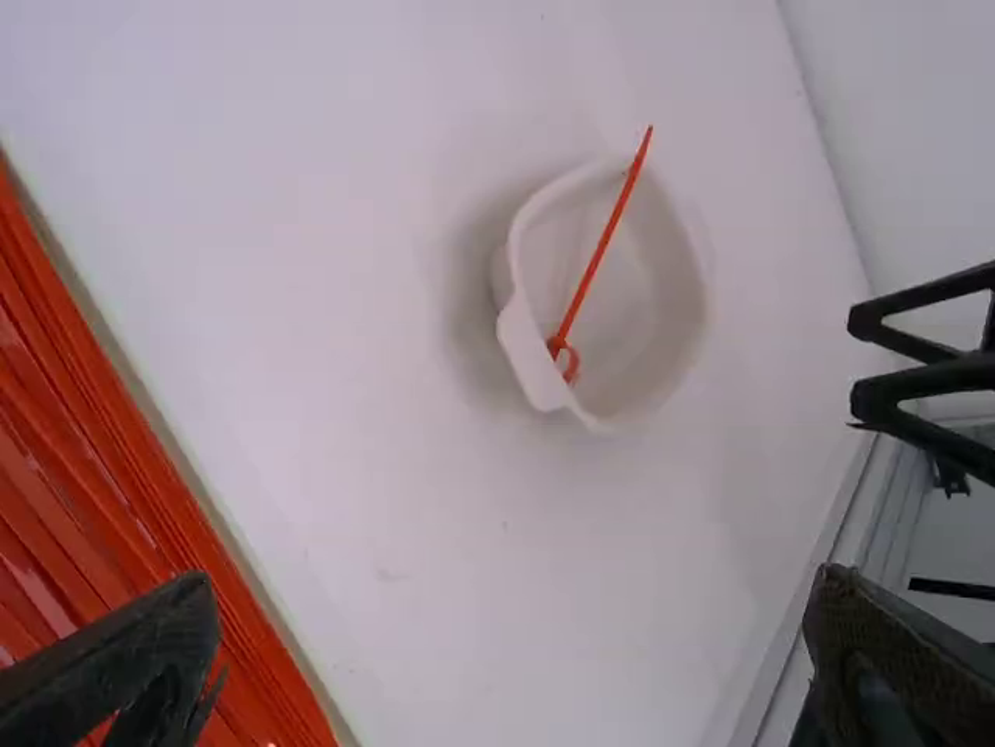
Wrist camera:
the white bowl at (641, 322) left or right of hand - right
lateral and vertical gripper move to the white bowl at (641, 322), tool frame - 9.4 cm right; 8.4 cm down
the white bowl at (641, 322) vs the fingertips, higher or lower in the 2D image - higher
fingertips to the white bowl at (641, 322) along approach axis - 34.3 cm
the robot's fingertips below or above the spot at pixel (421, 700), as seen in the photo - above
